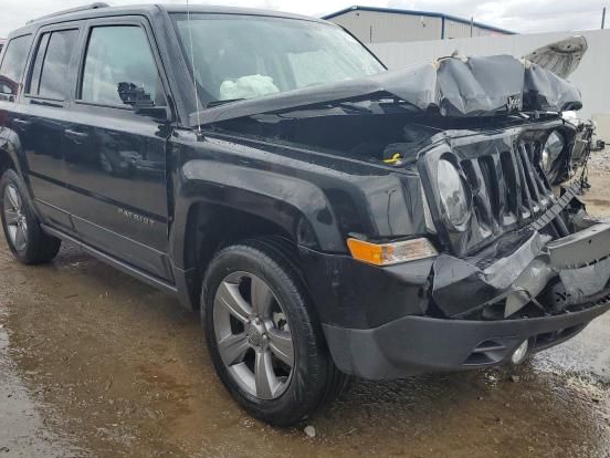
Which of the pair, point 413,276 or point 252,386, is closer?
point 413,276

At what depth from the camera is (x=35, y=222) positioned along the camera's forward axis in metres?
4.63

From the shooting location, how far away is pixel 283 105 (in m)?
2.44

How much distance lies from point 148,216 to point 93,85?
3.49ft

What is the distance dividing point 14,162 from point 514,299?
4.01 meters

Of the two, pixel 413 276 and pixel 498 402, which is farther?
pixel 498 402

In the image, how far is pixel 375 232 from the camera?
204cm

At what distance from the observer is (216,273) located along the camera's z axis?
2.65 metres

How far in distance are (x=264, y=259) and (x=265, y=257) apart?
0.5 inches

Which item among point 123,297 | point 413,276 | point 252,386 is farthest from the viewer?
point 123,297

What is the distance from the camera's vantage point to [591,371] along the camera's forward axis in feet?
10.3

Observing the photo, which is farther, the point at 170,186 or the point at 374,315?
the point at 170,186

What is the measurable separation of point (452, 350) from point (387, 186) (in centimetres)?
65

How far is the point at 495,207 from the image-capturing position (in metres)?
2.51

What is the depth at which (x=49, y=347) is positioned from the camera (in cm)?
346

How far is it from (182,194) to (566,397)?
218 centimetres

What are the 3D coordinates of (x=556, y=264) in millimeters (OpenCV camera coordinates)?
(995, 142, 2236)

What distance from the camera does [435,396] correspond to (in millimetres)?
2876

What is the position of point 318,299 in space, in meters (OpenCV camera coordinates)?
(0.05, 0.27, 2.22)

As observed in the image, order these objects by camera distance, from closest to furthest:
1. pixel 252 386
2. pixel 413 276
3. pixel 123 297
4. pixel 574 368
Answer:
pixel 413 276 < pixel 252 386 < pixel 574 368 < pixel 123 297

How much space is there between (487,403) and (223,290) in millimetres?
1426

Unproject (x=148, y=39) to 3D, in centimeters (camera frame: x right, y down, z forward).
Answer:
(-84, -102, 304)

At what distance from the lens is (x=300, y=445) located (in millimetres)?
2496
